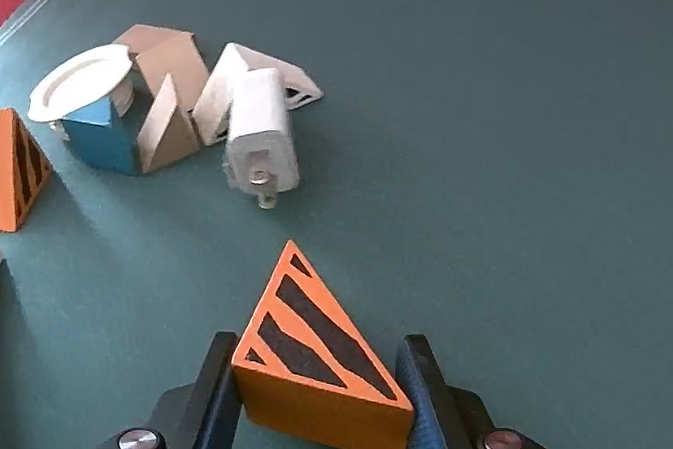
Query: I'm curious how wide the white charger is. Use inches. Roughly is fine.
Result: 1 inch
